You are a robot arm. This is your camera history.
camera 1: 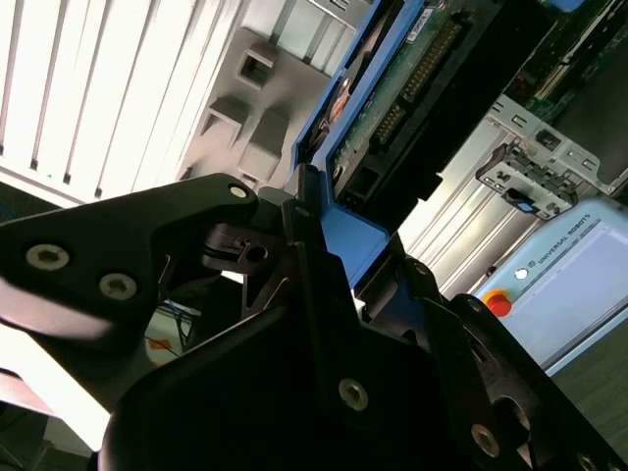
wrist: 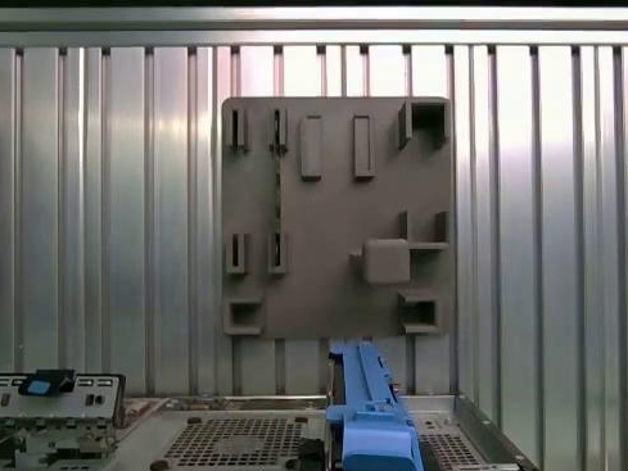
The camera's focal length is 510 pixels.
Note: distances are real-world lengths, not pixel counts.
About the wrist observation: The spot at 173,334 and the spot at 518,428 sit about 328 mm from each other.
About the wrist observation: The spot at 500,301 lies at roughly 460 mm from the camera.
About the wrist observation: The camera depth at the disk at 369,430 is 126 mm.
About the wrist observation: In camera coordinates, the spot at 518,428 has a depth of 455 mm.
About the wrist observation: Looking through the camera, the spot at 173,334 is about 465 mm away.
